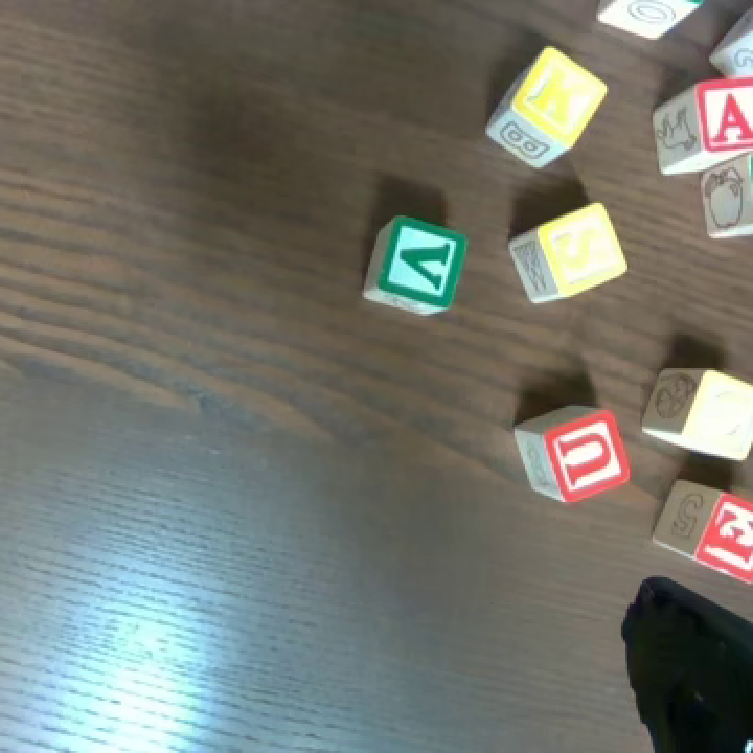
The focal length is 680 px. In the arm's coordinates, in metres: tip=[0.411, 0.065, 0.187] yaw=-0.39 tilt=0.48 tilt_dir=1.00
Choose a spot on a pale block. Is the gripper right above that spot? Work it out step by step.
Pale block: at (703, 406)
Where the gripper would land: (247, 466)
Error right in the image ~ 0.183 m
Error up in the image ~ 0.026 m
Image right, in the arm's axes = (cos(yaw), sin(yaw)) = (cos(-0.39), sin(-0.39)) = (0.925, -0.380)
Image up, in the arm's axes = (-sin(yaw), cos(yaw)) = (0.380, 0.925)
Move = error right * image right + error up * image up = 0.183 * (0.925, -0.380) + 0.026 * (0.380, 0.925) = (0.179, -0.045) m
Goal = tip + move = (0.411, 0.065) + (0.179, -0.045) = (0.590, 0.020) m
Length of the move = sqrt(0.179**2 + (-0.045)**2) = 0.185 m
Lined up (within 0.02 m)? 0.185 >= 0.02, so no
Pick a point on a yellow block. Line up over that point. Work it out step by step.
Yellow block: at (561, 95)
Where the gripper would land: (247, 466)
Error right in the image ~ 0.120 m
Error up in the image ~ 0.149 m
Image right, in the arm's axes = (cos(yaw), sin(yaw)) = (cos(-0.39), sin(-0.39)) = (0.925, -0.380)
Image up, in the arm's axes = (-sin(yaw), cos(yaw)) = (0.380, 0.925)
Move = error right * image right + error up * image up = 0.120 * (0.925, -0.380) + 0.149 * (0.380, 0.925) = (0.168, 0.092) m
Goal = tip + move = (0.411, 0.065) + (0.168, 0.092) = (0.579, 0.157) m
Length of the move = sqrt(0.168**2 + 0.092**2) = 0.192 m
Lined up before the move (within 0.02 m)? 0.192 >= 0.02, so no
